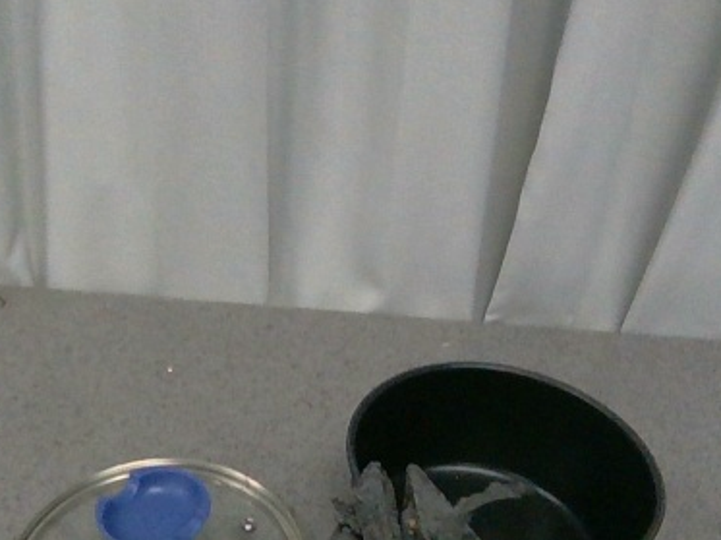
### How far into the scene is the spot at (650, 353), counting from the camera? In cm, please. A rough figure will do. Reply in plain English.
The camera is separated from the spot at (650, 353) by 69 cm.

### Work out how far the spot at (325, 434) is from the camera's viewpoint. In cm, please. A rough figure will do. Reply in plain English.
The estimated depth of the spot at (325, 434) from the camera is 55 cm.

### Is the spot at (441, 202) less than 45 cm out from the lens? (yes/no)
No.

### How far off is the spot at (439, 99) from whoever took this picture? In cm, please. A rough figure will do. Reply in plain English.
The spot at (439, 99) is at a depth of 61 cm.

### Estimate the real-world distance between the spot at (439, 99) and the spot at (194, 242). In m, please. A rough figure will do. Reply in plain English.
Taking depth into account, the spot at (439, 99) and the spot at (194, 242) are 0.24 m apart.

